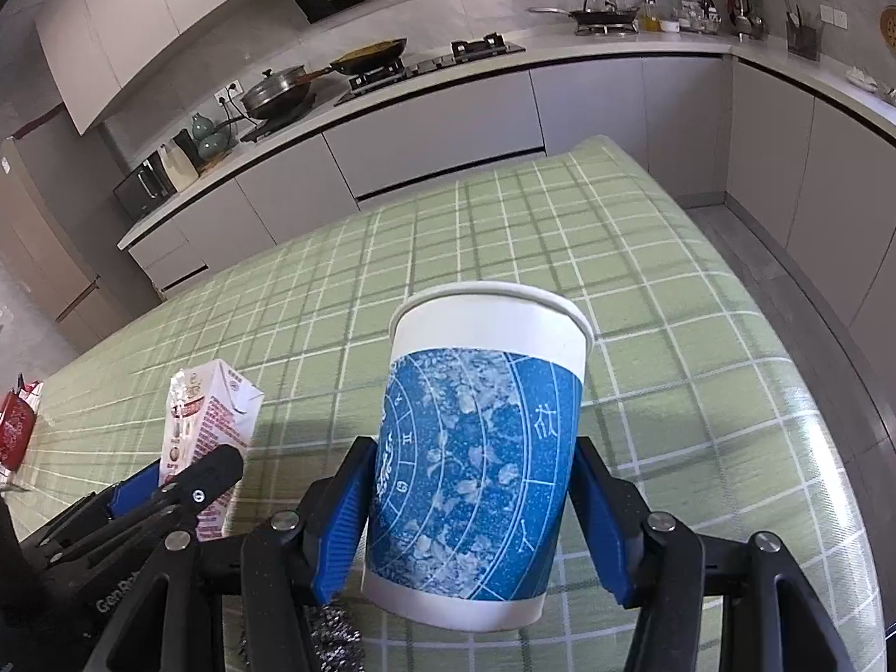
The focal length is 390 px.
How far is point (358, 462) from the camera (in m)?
0.100
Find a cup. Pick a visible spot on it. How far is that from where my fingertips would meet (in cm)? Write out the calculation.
Where the fingertips would meet: pixel (470, 451), depth: about 12.9 cm
Cup: pixel (482, 453), depth: about 8.7 cm
Ahead = object depth - fingertip depth = 8.7 - 12.9 = -4.2 cm
Right of the fingertips: about 0.2 cm
Down from the fingertips: about -1.2 cm
Total distance = sqrt(ahead^2 + right^2 + down^2) = sqrt((-4.2)^2 + 0.2^2 + (-1.2)^2) = 4.4 cm
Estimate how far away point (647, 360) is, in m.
0.169
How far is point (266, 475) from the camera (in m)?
0.184
